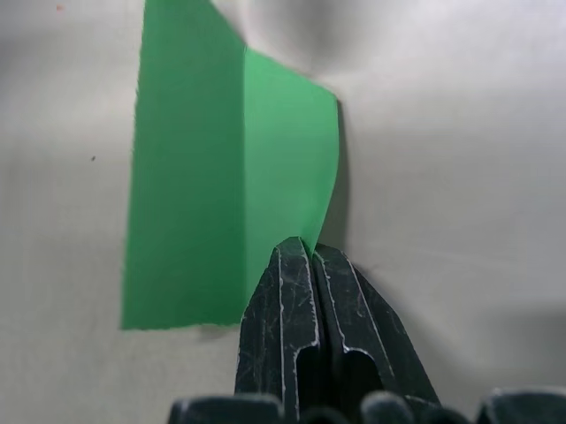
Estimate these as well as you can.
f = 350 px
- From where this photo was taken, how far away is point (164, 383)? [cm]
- 10.0 centimetres
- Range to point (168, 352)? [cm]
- 10.2 centimetres
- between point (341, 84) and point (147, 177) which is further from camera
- point (341, 84)
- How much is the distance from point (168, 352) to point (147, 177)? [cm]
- 5.2 centimetres
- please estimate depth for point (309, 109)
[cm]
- 11.0 centimetres
